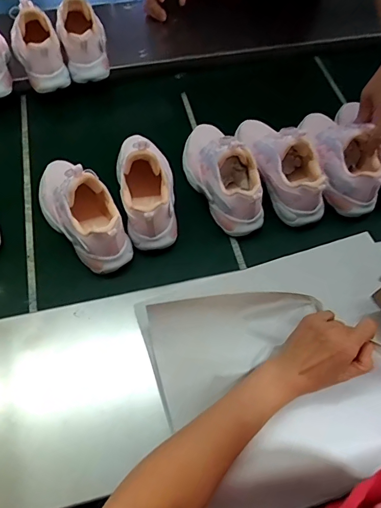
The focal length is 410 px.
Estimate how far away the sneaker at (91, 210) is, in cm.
59.6
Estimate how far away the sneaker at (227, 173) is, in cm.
65.3
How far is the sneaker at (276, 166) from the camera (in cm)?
65.6
